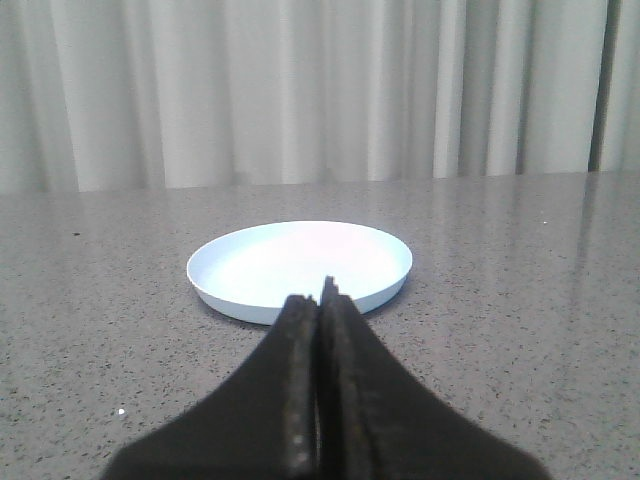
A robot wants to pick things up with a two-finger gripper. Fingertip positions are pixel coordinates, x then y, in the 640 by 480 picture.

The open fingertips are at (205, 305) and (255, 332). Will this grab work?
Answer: No

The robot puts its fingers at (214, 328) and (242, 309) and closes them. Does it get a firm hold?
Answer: Yes

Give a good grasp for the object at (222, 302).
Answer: [[189, 300], [283, 332]]

